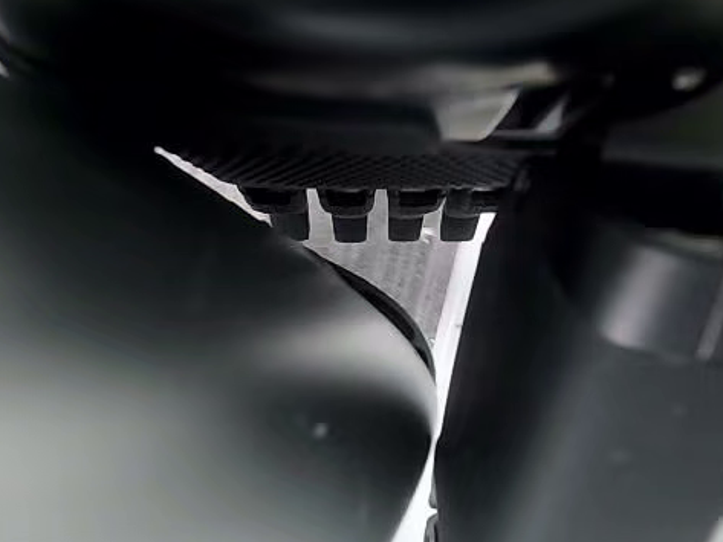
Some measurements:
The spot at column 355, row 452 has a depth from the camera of 73 millimetres.
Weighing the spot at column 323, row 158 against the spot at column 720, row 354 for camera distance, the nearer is the spot at column 720, row 354.
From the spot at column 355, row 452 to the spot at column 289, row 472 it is 13 millimetres.
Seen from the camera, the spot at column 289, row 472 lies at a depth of 65 millimetres.
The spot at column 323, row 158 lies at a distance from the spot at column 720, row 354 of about 55 millimetres.
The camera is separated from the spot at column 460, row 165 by 68 millimetres.
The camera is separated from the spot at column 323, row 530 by 68 millimetres.
